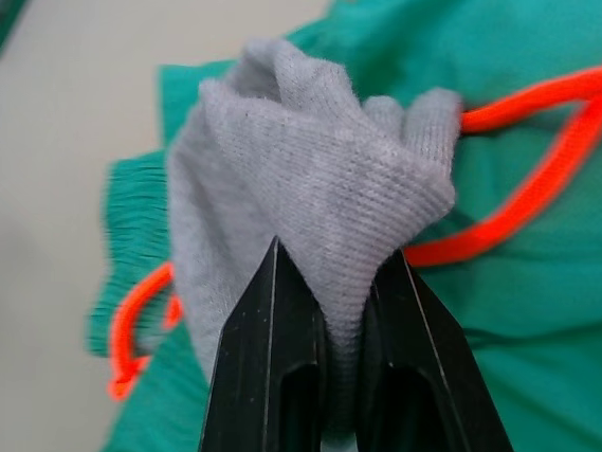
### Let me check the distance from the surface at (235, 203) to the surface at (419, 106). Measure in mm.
It's about 51 millimetres.

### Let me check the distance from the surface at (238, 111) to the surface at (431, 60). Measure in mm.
It's about 55 millimetres.

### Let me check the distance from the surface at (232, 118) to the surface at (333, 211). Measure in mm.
It's about 40 millimetres.

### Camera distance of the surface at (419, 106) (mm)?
I'd estimate 94 millimetres.

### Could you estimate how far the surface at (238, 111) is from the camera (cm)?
It's about 9.0 centimetres away.

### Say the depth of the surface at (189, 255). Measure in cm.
Looks like 10.8 centimetres.

